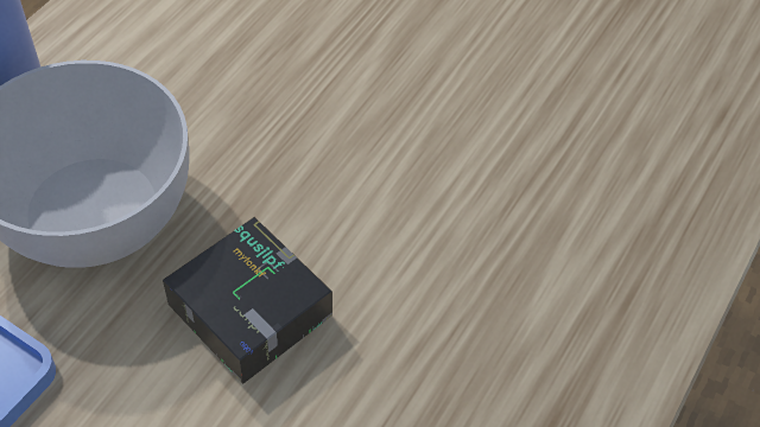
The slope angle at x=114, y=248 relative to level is 78°.
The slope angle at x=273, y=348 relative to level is 90°.
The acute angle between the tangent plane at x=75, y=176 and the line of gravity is 90°.
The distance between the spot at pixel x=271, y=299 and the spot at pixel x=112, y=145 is 17.0 centimeters.
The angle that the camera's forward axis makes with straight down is 36°.
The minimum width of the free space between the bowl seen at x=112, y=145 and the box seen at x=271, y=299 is 2.6 centimeters.
